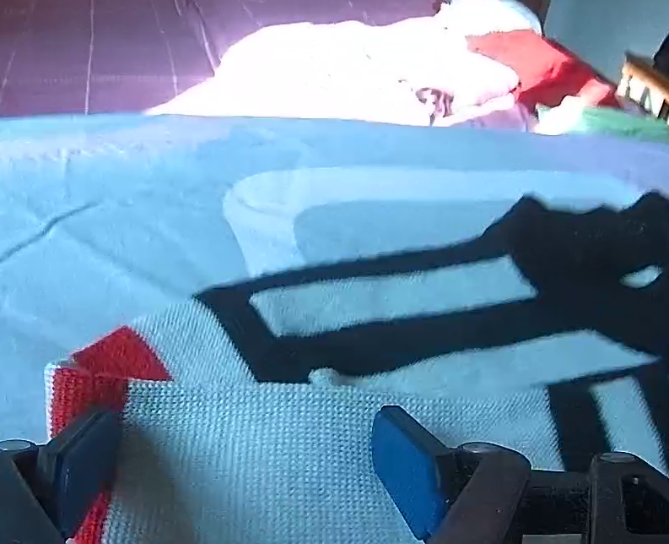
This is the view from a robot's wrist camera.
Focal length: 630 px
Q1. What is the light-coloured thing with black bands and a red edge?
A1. It looks like a knitted fabric item, possibly a garment.

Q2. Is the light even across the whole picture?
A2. No, a patch near the top is so bright that it's washed out, while other areas are much dimmer.

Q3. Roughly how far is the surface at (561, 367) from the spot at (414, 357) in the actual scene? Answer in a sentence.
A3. The direct distance between the surface at (561, 367) and the spot at (414, 357) works out to 2.1in.

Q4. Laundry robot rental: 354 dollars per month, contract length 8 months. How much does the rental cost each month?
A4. 354 dollars

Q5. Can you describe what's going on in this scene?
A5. A gripper with dark blue fingertips is at a knitted item in pale blue-grey, black and red, lying on a light blue fabric surface. Behind it are a brightly lit pale heap, something red and green, and a purple surface.

